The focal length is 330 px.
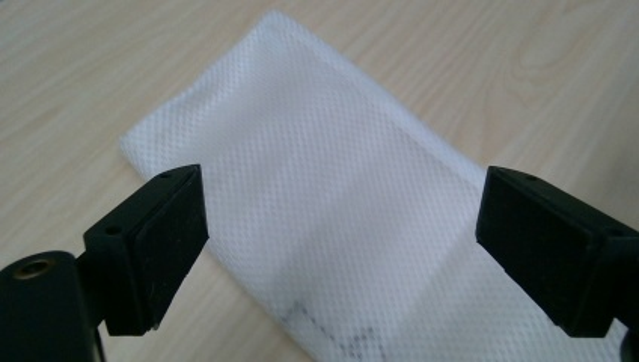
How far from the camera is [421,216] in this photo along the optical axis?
202mm

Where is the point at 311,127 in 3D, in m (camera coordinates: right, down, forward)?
(-0.006, -0.036, 0.221)

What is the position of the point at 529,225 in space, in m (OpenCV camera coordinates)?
(0.052, 0.011, 0.080)

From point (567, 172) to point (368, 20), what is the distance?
0.178m

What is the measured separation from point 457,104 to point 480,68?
39mm

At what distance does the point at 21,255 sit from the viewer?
188 mm

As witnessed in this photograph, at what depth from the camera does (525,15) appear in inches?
10.26

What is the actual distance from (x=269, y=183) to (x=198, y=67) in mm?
105

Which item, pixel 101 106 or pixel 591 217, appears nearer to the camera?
pixel 591 217

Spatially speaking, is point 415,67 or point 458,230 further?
point 415,67

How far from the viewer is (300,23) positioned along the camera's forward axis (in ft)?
0.828

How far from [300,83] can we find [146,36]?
0.123 meters

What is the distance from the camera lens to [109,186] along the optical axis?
0.204 m

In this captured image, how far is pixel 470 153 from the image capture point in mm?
217

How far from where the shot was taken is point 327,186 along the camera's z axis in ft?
0.680

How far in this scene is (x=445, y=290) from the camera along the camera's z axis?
188 mm

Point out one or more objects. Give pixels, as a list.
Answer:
- mesh cloth (324, 198)

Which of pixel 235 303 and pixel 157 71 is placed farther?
pixel 157 71
